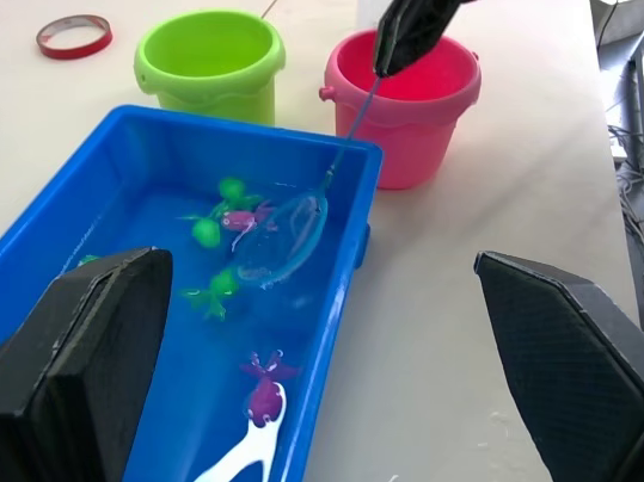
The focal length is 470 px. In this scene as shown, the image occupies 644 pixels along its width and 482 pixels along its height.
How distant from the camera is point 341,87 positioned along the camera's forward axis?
318mm

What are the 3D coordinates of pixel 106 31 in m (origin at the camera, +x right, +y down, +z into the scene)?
(-0.256, -0.249, 0.548)

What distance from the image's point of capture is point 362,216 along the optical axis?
25.8cm

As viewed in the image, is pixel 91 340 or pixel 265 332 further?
pixel 265 332

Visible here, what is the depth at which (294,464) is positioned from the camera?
0.591ft

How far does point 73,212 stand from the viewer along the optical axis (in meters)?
0.29

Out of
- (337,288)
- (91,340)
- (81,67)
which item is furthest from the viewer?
(81,67)

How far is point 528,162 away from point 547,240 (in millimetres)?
90

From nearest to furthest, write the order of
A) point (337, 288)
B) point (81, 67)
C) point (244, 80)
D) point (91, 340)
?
1. point (91, 340)
2. point (337, 288)
3. point (244, 80)
4. point (81, 67)

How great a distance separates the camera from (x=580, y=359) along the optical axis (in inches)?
2.60

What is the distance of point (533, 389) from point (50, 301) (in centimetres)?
7.6

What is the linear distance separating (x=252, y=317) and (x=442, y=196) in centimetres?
18.9

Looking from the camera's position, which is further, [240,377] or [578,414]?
[240,377]

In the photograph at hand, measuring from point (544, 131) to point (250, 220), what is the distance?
0.30 m

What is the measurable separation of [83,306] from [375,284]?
10.32 inches

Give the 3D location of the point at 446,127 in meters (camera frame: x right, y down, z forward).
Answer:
(0.089, -0.082, 0.340)

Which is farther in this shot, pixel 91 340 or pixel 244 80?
pixel 244 80

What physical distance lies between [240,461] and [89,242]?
0.562ft

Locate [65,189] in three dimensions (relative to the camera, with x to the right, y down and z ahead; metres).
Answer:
(-0.154, -0.031, 0.277)

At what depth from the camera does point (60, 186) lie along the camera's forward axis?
0.27 metres

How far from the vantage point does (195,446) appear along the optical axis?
23.6 cm

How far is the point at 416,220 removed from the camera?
36.2 cm

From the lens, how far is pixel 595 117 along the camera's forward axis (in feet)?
1.50
